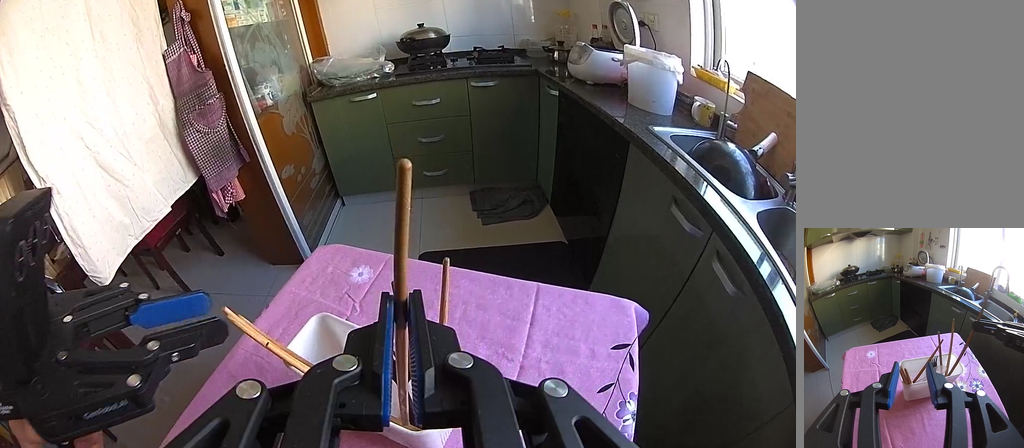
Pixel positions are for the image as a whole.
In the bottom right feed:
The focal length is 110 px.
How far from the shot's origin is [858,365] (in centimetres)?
39.8

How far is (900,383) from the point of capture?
0.36 metres

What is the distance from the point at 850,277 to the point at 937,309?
1.44 m

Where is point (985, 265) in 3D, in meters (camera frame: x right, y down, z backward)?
(0.895, -0.894, -0.897)

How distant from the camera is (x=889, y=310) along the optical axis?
188.7 cm

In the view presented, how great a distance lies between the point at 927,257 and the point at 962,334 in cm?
112.9

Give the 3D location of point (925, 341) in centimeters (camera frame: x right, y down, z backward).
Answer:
(5.3, 1.9, -52.1)

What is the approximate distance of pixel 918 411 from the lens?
28.7 cm

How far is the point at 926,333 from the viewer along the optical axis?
4.367ft

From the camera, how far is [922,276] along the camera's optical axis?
1343 mm

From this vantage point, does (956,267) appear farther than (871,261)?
No

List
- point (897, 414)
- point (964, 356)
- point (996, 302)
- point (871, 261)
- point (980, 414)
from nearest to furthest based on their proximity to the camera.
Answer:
point (980, 414)
point (897, 414)
point (964, 356)
point (996, 302)
point (871, 261)

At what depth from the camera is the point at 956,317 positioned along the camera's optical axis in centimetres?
85.7

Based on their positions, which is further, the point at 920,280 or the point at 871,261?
the point at 871,261

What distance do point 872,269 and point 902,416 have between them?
2.21m

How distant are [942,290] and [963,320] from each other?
342 mm

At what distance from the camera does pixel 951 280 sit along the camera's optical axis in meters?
1.15
